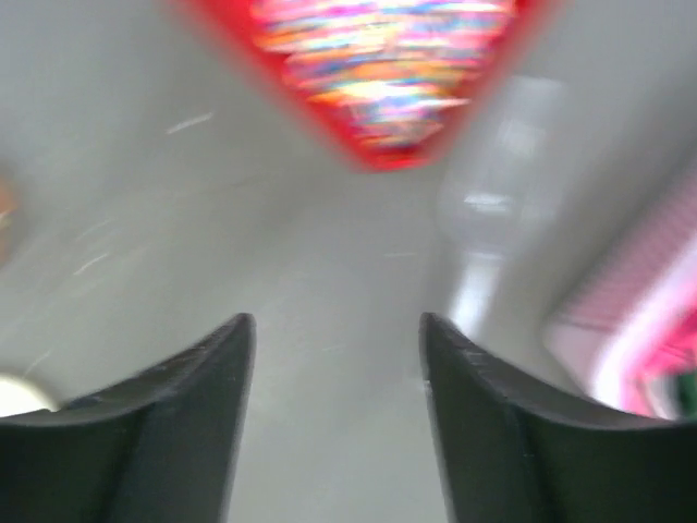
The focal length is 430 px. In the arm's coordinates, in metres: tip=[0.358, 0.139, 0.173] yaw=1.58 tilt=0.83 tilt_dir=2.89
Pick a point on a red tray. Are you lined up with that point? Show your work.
Red tray: pixel (235, 29)
Spot straight below the gripper: (279, 276)
Gap right in the image ≈ -0.028 m
Gap up in the image ≈ 0.156 m
Image right, in the arm's axes = (cos(yaw), sin(yaw)) = (cos(1.58), sin(1.58)) = (-0.009, 1.000)
Image up, in the arm's axes = (-sin(yaw), cos(yaw)) = (-1.000, -0.009)
Move = gap right · image right + gap up · image up = -0.028 · (-0.009, 1.000) + 0.156 · (-1.000, -0.009) = (-0.156, -0.029) m
Goal = tip + move = (0.358, 0.139) + (-0.156, -0.029) = (0.202, 0.110) m
Distance to move = √((-0.156)² + (-0.029)²) = 0.159 m
Lined up (within 0.02 m)? 0.159 ≥ 0.02, so no
